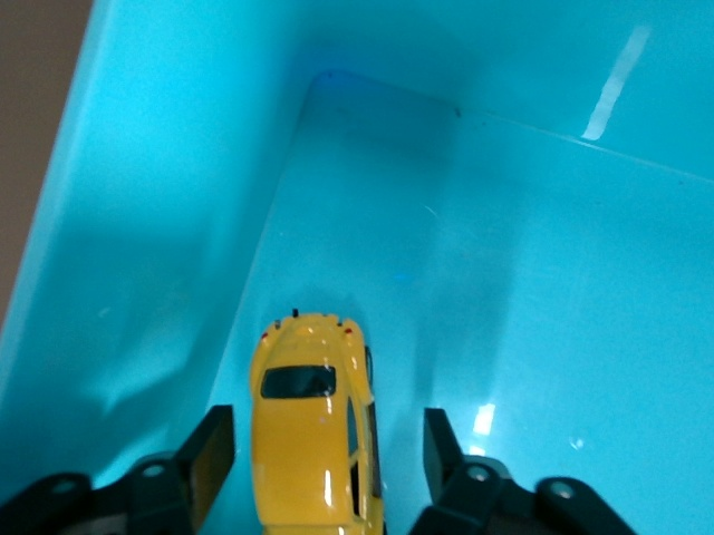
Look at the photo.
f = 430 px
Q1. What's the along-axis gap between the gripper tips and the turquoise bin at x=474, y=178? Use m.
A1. 0.02 meters in the pointing direction.

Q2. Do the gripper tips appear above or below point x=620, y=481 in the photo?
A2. In the photo, the gripper tips are above point x=620, y=481.

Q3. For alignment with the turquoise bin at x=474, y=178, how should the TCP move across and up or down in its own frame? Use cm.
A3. Move the gripper 6 centimeters right and 9 centimeters up.

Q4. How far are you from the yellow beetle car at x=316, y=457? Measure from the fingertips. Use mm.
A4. Around 20 millimeters, I'd say.

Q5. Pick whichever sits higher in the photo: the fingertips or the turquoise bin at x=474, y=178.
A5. In the photo, the turquoise bin at x=474, y=178 appears higher than the fingertips.

